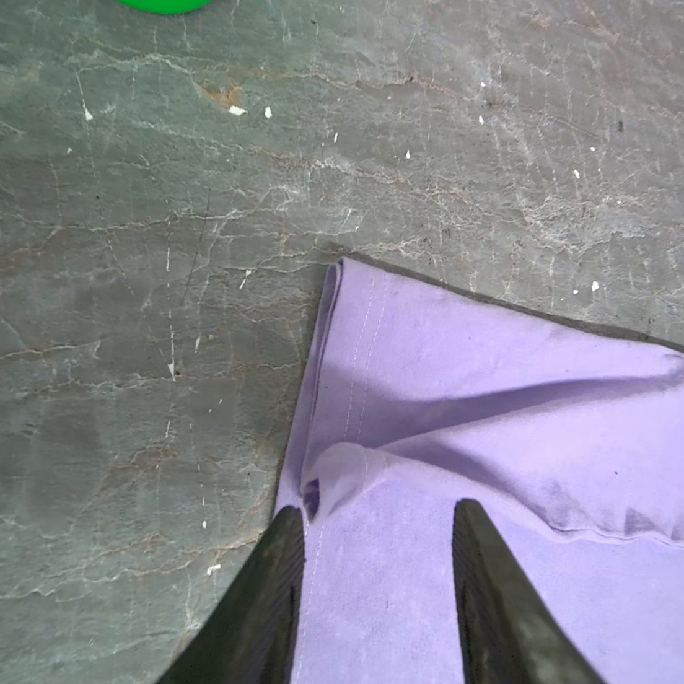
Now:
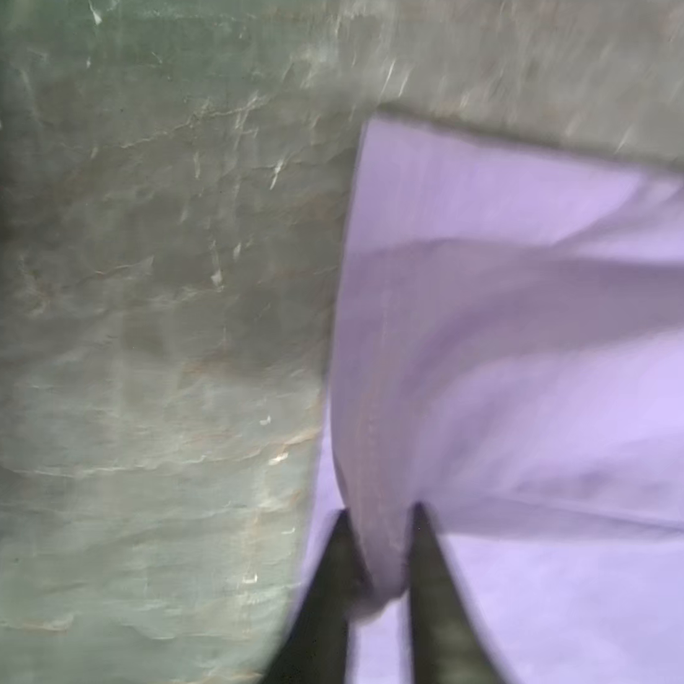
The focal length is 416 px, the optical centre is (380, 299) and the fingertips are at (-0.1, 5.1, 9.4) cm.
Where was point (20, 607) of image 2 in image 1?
out of view
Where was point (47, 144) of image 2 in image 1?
out of view
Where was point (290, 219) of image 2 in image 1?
[255, 317]
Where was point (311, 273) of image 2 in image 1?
[269, 369]
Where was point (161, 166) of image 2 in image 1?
[130, 254]
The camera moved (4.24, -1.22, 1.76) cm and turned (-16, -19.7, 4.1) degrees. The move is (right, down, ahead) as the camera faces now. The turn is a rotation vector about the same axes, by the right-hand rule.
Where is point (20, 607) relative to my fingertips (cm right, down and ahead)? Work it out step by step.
In image 1: out of view, so can't triangulate
Depth ~ 16.0 cm
Right of the camera ~ -13.9 cm
Down from the camera ~ 11.1 cm
From the fingertips = (right, down, depth) - fingertips = (-13.9, 11.1, 16.0) - (-0.1, 5.1, 9.4) = (-13.8, 6.0, 6.6) cm
Between the fingers? no
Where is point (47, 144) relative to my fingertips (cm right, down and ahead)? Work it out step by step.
In image 1: out of view, so can't triangulate
Depth ~ 15.8 cm
Right of the camera ~ -12.7 cm
Down from the camera ~ -5.5 cm
From the fingertips = (right, down, depth) - fingertips = (-12.7, -5.5, 15.8) - (-0.1, 5.1, 9.4) = (-12.6, -10.6, 6.4) cm
Between the fingers? no
